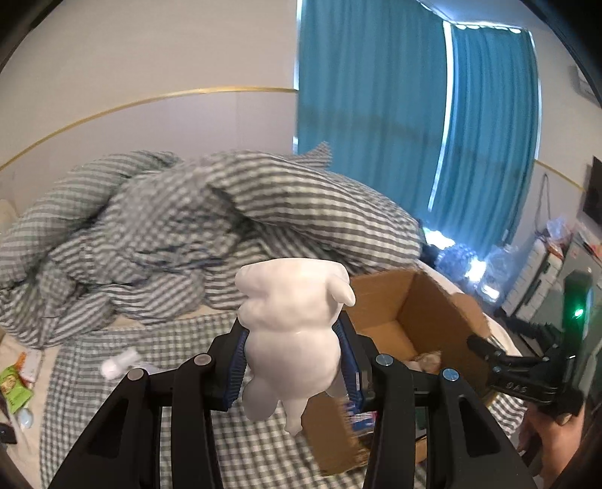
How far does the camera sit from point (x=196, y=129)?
Point (x=196, y=129) sits about 1026mm away.
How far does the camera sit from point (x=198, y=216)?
Point (x=198, y=216) sits about 408mm away.
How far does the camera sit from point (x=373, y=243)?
Point (x=373, y=243) sits about 384mm away.
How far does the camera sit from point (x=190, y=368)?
Point (x=190, y=368) sits about 70mm away.
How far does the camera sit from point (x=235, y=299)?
Point (x=235, y=299) sits about 518mm away.
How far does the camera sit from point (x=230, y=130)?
Point (x=230, y=130) sits about 1100mm away.
